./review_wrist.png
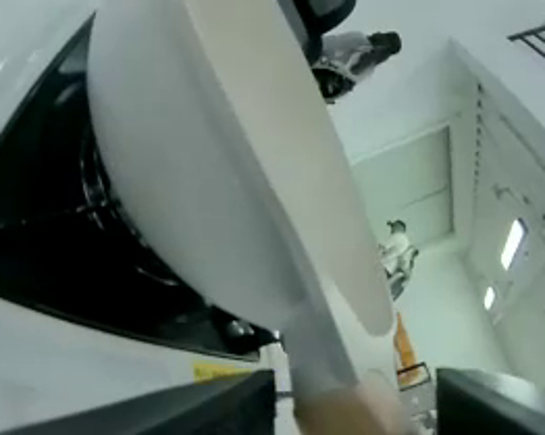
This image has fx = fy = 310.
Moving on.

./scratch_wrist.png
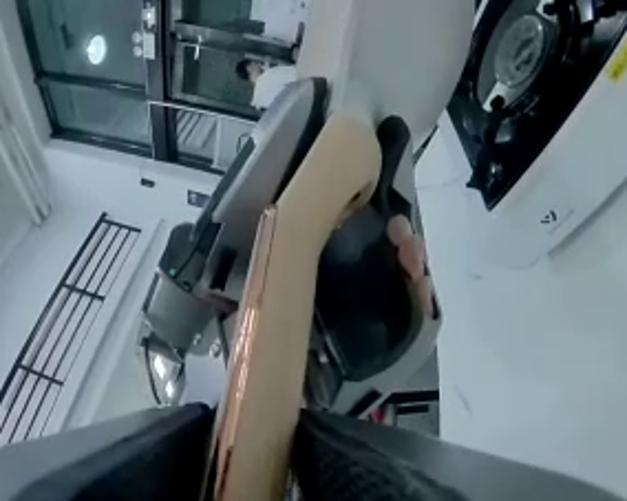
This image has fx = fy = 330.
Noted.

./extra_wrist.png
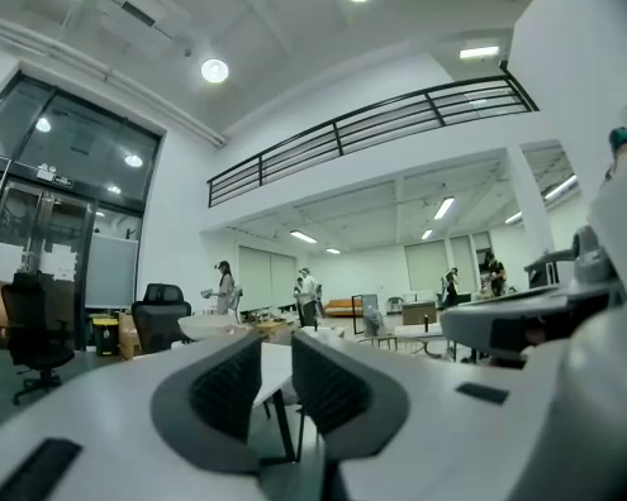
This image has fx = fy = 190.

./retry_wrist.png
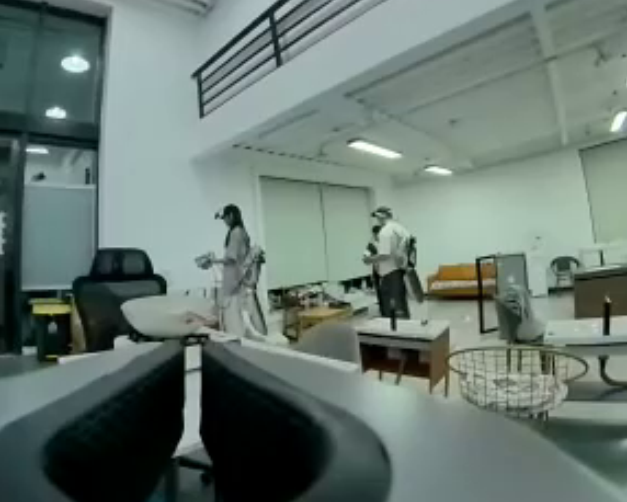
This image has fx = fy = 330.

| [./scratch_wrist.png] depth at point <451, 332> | 1.3 feet |
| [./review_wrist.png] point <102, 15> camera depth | 0.4 feet |
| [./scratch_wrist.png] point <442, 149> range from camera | 1.8 feet |
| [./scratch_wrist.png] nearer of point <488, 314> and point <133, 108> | point <488, 314> |
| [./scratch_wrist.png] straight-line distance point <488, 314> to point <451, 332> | 0.2 feet |
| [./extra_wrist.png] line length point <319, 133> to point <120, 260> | 13.3 feet |
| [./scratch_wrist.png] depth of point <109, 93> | 11.0 feet |
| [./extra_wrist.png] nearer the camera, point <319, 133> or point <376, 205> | point <319, 133> |
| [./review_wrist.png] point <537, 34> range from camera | 7.2 feet |
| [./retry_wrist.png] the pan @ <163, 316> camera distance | 2.9 feet |
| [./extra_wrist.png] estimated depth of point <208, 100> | 10.5 feet |
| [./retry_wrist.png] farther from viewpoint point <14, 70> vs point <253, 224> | point <253, 224> |
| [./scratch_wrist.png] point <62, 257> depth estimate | 12.9 feet |
